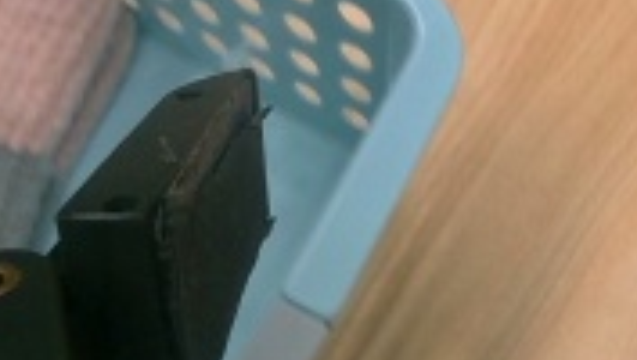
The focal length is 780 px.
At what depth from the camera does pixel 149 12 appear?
22.4 cm

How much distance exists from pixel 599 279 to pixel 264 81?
10.9cm

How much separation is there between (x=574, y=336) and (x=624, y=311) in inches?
0.64

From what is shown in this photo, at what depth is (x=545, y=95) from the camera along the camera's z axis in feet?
0.761

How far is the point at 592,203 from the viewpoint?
0.719 ft

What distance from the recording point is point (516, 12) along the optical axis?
0.243m

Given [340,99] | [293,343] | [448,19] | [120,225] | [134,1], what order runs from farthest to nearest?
[134,1] → [340,99] → [448,19] → [293,343] → [120,225]

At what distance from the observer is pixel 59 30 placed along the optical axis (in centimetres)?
21.0

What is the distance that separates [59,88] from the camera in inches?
8.21

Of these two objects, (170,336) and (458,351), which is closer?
(170,336)

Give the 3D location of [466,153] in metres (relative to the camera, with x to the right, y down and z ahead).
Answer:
(0.044, -0.008, 0.228)

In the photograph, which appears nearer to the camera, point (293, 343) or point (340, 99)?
point (293, 343)

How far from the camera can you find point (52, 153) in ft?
0.687

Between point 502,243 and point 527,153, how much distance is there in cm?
2.9

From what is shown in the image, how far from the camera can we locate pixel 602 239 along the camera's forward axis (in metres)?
0.215

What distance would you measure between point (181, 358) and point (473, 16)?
188mm

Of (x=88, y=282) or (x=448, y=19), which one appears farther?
(x=448, y=19)

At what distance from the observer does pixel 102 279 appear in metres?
0.078

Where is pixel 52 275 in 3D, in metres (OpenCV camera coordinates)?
(-0.024, 0.009, 0.078)

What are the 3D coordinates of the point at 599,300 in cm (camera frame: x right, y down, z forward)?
(7.8, 3.4, 20.9)

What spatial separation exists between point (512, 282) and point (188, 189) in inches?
5.93

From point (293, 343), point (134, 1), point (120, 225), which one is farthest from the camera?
point (134, 1)

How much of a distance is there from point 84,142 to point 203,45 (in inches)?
1.61
